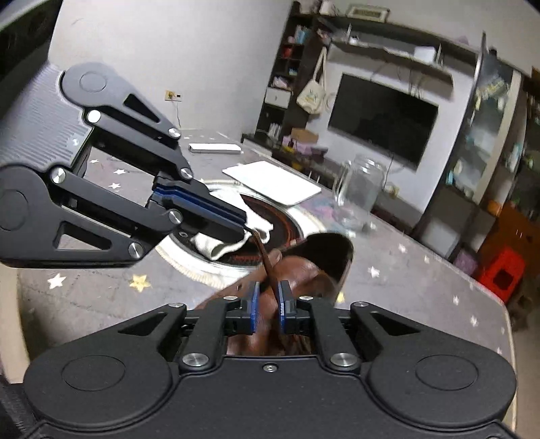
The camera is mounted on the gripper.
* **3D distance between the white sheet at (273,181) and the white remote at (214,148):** 0.21 meters.
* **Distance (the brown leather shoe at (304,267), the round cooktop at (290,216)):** 0.28 meters.
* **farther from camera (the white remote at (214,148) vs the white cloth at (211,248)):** The white remote.
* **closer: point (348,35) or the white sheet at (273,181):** The white sheet at (273,181).
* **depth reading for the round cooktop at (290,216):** 0.47 meters.
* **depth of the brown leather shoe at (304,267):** 0.20 meters.
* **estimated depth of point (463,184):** 1.47 meters.
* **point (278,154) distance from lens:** 2.37 meters.
